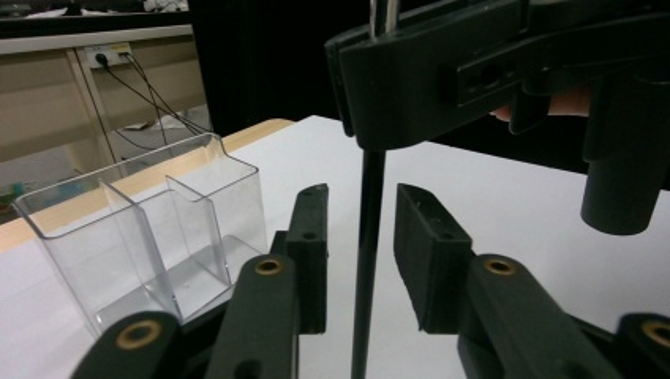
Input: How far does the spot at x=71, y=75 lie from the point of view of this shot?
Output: Approximately 114.7 centimetres
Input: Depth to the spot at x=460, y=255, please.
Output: Approximately 7.4 centimetres
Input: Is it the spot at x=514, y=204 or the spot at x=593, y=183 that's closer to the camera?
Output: The spot at x=593, y=183
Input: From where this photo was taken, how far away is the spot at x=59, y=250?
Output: Approximately 15.8 centimetres
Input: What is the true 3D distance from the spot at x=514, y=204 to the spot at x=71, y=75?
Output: Approximately 139.1 centimetres
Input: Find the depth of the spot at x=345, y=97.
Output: Approximately 7.8 centimetres
